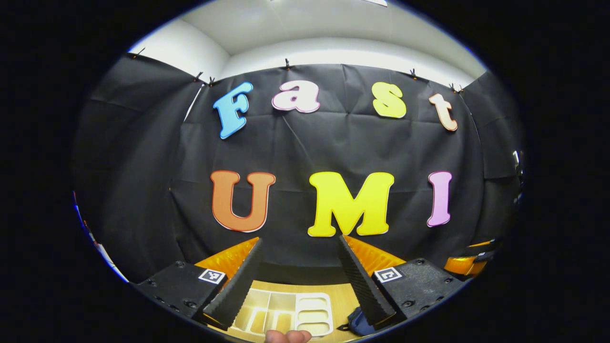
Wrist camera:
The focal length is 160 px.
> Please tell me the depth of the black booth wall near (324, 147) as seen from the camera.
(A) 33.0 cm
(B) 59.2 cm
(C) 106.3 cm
B
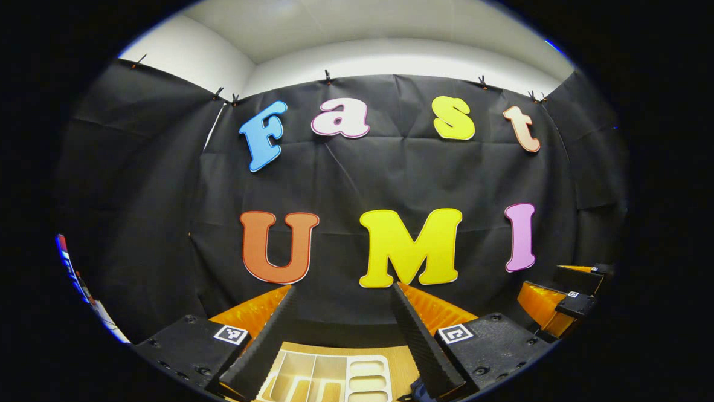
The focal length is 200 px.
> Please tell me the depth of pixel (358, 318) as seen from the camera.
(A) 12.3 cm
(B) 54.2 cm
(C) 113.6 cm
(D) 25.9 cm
B
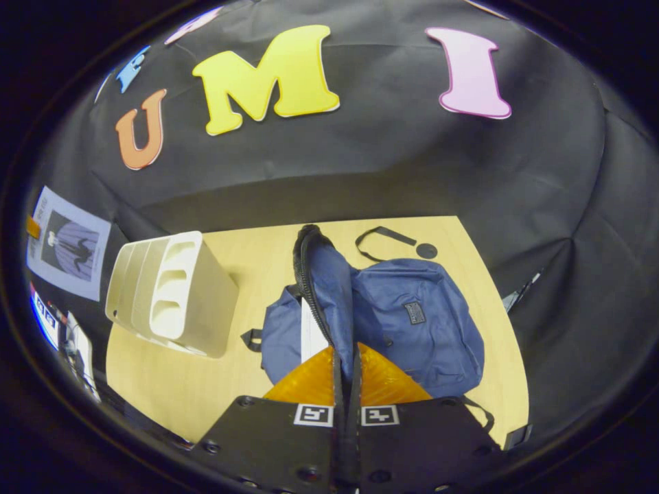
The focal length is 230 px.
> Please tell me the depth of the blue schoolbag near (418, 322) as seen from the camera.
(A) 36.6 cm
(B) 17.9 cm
A
